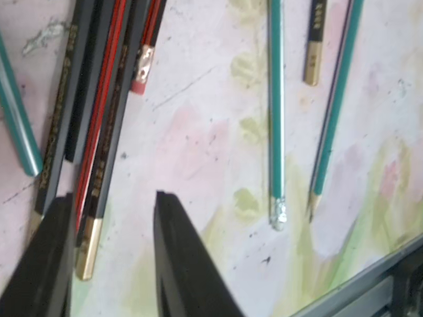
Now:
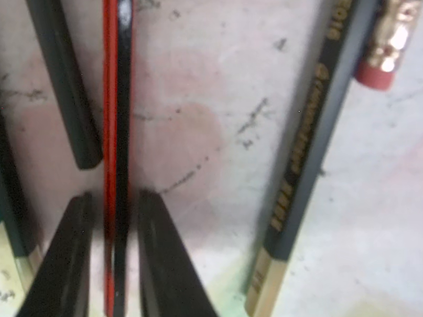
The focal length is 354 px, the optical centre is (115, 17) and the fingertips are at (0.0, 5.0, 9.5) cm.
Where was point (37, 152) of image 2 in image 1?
out of view
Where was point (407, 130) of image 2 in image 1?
[160, 125]
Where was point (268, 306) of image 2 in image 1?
[92, 264]
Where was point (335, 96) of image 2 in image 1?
[122, 100]
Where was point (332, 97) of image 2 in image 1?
[121, 101]
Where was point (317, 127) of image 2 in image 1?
[115, 120]
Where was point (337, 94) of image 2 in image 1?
[123, 99]
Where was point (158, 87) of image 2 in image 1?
[39, 101]
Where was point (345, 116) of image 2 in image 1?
[129, 113]
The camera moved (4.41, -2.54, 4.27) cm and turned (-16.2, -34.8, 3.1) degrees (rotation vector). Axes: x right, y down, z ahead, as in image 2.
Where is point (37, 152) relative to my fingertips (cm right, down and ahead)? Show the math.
Match in image 1: out of view, so can't triangulate
Estimated depth ≈ 9.3 cm
Right of the camera ≈ -2.0 cm
Down from the camera ≈ 3.3 cm
From the fingertips = (right, down, depth) - fingertips = (-2.0, 3.3, 9.3) - (0.0, 5.0, 9.5) = (-2.0, -1.7, -0.2) cm
Between the fingers? maybe
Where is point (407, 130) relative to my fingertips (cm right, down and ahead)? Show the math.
Match in image 1: (160, 125)
Lens distortion: small
Corrected for the turn = (160, 125) rotated by (16.2, 34.8, -3.1) degrees = (430, 26)
Shift in y = 26 - 130 = -104 px
Pixels from centre = 26 - 17 = 9 px
Depth = (focal length * move down - pixels from centre * move ahead) / shift = (354 * (-2.54) - 9 * 4.27) / (-104) = (-899.16 - 38.43) / (-104) = -937.59 / (-104) = 9.0 cm
Right of the camera ≈ 7.5 cm
Down from the camera ≈ 2.7 cm
From the fingertips = (right, down, depth) - fingertips = (7.5, 2.7, 9.0) - (0.0, 5.0, 9.5) = (7.5, -2.3, -0.5) cm
Between the fingers? no
